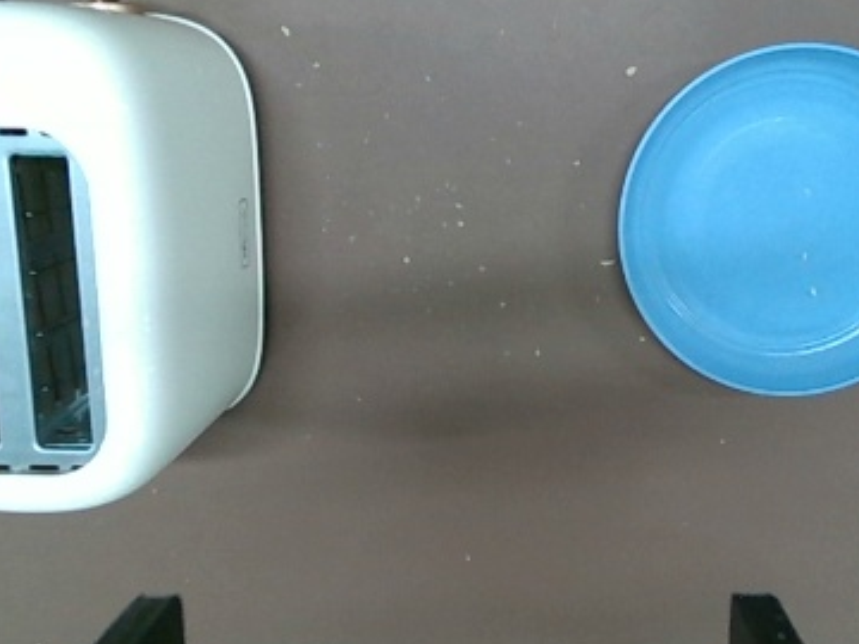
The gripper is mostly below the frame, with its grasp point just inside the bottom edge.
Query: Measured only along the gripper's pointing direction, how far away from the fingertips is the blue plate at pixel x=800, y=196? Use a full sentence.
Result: The remaining forward travel before the fingers are even with the blue plate is 372 mm.
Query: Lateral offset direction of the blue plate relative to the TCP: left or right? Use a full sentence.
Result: From the hand's current position, the blue plate is to the right.
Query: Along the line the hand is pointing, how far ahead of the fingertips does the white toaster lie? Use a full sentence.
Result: Measured along the approach axis, the fingertips are short of the white toaster by 252 mm.
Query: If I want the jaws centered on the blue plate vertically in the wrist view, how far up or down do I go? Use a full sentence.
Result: Viewed through the wrist-mounted camera, the blue plate is displaced vertically from the gripper's boresight by 69 mm up.
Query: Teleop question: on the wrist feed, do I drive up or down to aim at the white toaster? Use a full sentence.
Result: In the wrist camera image, pointing straight at the white toaster requires the gripper to move up.
